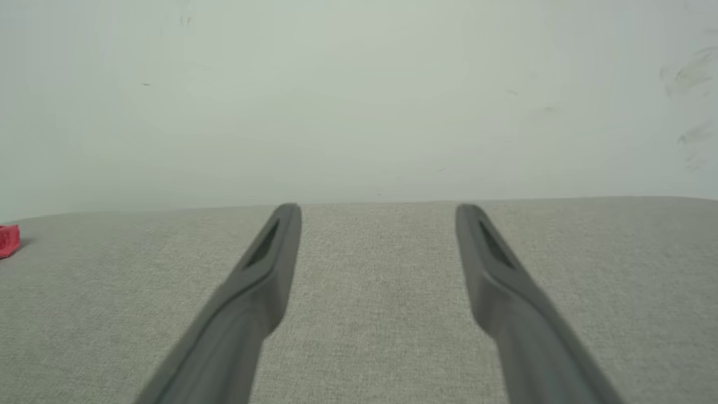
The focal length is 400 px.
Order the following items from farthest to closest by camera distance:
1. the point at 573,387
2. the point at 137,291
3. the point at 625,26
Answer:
the point at 625,26, the point at 137,291, the point at 573,387

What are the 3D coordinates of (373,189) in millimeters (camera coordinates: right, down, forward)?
(26, -23, 676)

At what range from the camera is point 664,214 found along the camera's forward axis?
1.314 feet

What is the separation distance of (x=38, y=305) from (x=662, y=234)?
60.5 cm

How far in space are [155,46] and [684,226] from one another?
2.512ft

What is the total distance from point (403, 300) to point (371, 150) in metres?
0.368

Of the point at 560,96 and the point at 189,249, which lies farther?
the point at 560,96

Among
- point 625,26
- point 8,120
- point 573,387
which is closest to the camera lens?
point 573,387

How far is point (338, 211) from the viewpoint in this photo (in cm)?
49.2

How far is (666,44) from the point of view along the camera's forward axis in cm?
50.2

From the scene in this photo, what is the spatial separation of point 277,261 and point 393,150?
564mm

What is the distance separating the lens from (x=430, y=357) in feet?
0.879

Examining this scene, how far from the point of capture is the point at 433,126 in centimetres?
61.1

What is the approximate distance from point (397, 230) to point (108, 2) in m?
0.600

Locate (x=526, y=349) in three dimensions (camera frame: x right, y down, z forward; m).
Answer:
(0.030, 0.026, 0.068)

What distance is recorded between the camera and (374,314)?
1.009 feet

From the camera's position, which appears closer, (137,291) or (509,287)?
(509,287)

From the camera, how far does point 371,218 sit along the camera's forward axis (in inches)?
18.11

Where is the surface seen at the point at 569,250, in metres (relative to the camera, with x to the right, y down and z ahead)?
(0.195, 0.045, 0.354)

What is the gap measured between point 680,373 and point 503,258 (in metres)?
0.245

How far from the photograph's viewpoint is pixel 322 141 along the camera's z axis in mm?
656

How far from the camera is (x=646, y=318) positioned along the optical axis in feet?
0.899

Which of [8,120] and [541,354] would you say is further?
[8,120]
